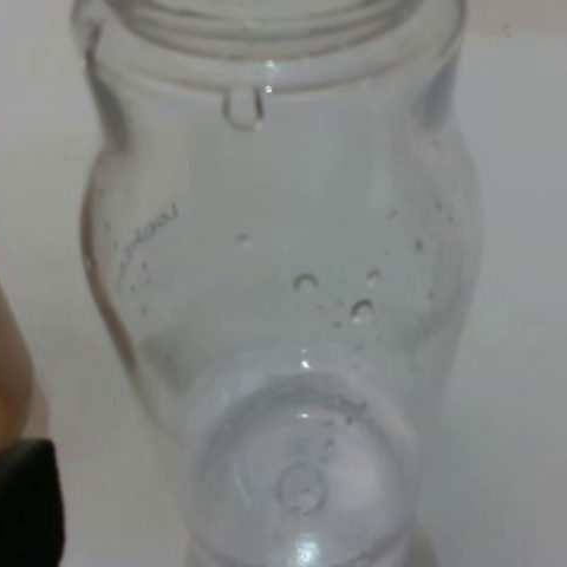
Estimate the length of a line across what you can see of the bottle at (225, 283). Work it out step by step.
Real span ≈ 13.3 cm
Endpoints: (90, 283), (473, 283)
Apparent span = 473 − 90 = 383 px
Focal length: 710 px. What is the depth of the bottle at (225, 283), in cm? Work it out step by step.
Distance from the camera = focal length × real span ÷ apparent span = 710 × 13.3 ÷ 383 = 24.7 cm
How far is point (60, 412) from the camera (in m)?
0.214
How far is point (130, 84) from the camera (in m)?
0.334
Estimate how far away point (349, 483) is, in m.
0.195
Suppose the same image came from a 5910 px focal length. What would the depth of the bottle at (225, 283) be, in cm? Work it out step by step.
Distance from the camera = focal length × real span ÷ apparent span = 5910 × 13.3 ÷ 383 = 205.2 cm
